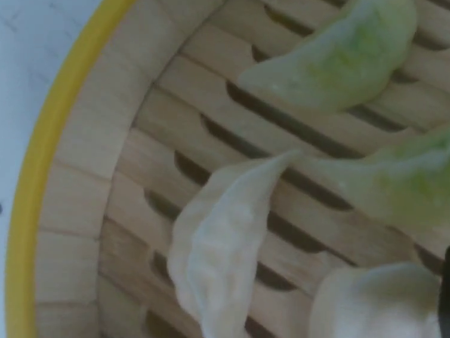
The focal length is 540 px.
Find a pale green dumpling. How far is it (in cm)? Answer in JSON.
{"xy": [332, 74], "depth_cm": 15.2}
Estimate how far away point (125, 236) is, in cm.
16.4
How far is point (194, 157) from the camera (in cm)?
16.6
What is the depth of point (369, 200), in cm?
14.5
